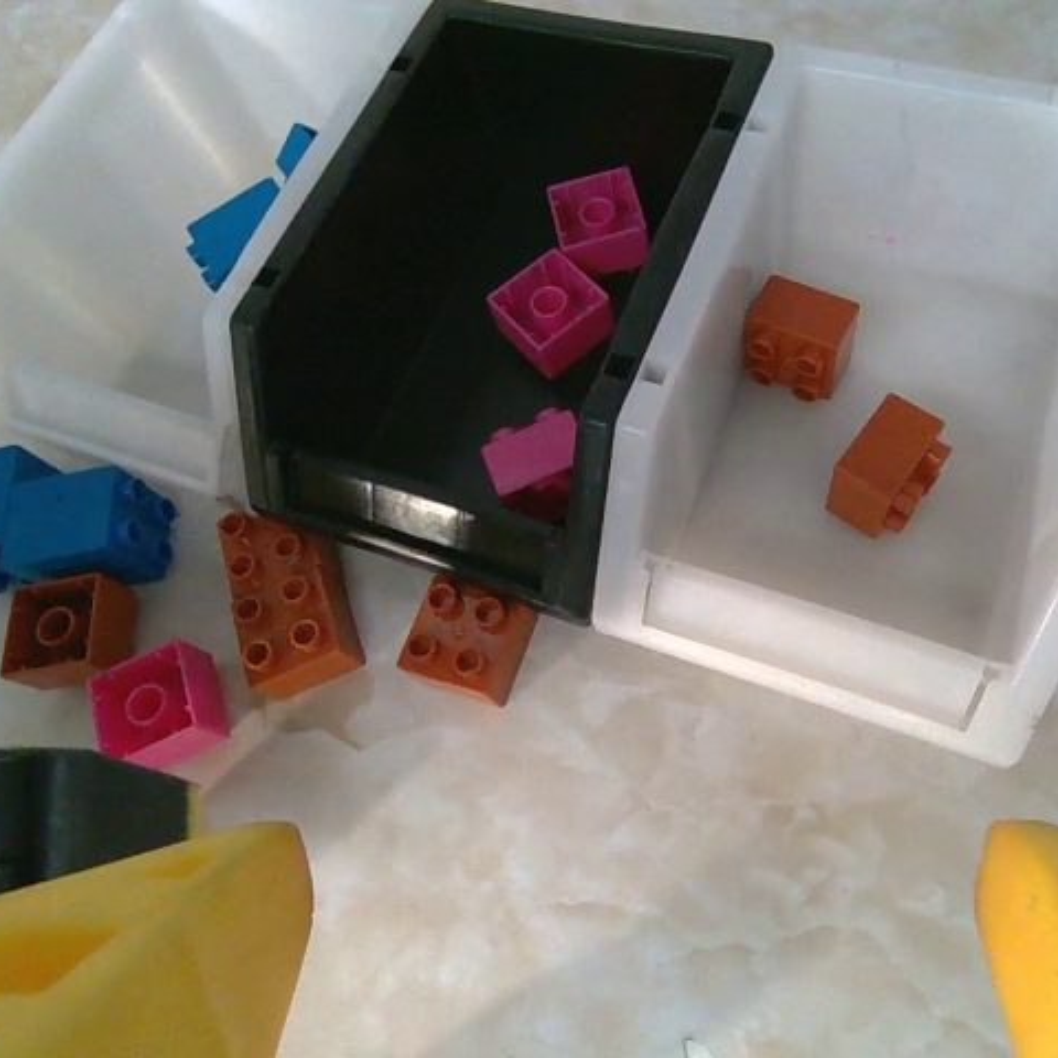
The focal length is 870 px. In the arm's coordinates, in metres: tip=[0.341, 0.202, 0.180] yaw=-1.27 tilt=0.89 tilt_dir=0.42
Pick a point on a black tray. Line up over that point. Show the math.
Black tray: at (333, 472)
Spot straight below the gripper: (730, 907)
Error right in the image ≈ -0.111 m
Error up in the image ≈ 0.124 m
Image right, in the arm's axes = (cos(yaw), sin(yaw)) = (cos(-1.27), sin(-1.27)) = (0.296, -0.955)
Image up, in the arm's axes = (-sin(yaw), cos(yaw)) = (0.955, 0.296)
Move = error right * image right + error up * image up = -0.111 * (0.296, -0.955) + 0.124 * (0.955, 0.296) = (0.086, 0.143) m
Target = tip + move = (0.341, 0.202) + (0.086, 0.143) = (0.427, 0.345) m
Distance to move = sqrt(0.086^2 + 0.143^2) = 0.167 m
Already lined up (within 0.02 m)? 0.167 >= 0.02, so no
